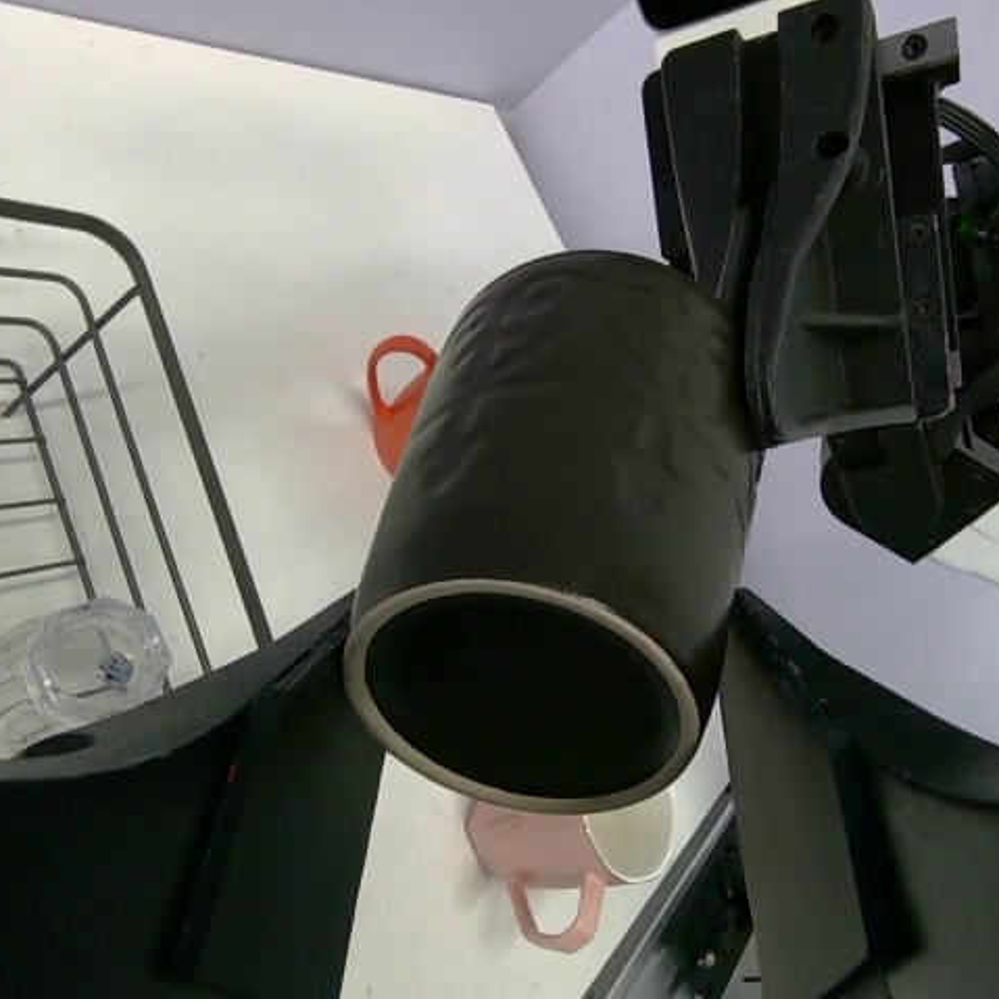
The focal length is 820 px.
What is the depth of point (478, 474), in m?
0.111
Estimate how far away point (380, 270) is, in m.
0.628
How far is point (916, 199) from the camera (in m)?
0.199
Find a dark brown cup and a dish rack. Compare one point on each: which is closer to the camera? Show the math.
Dark brown cup: pixel (537, 649), depth ~ 13.1 cm
Dish rack: pixel (74, 478), depth ~ 40.4 cm
Compare the depths: 13.1 < 40.4
Closer to the camera: dark brown cup
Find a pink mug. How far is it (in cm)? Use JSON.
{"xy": [587, 854], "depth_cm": 43.1}
